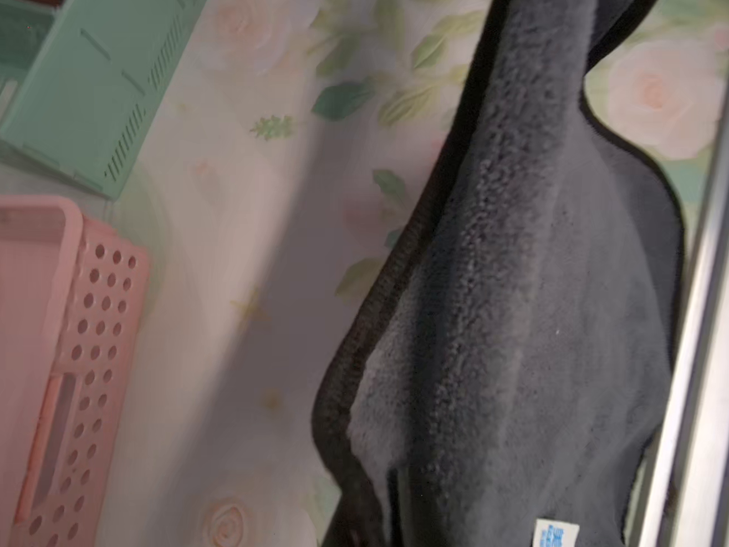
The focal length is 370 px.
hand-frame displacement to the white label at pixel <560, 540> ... Right by 4 inches; down by 5 inches; forward by 2 inches
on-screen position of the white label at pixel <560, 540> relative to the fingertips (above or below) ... Below
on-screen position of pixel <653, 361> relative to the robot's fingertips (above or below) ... Above
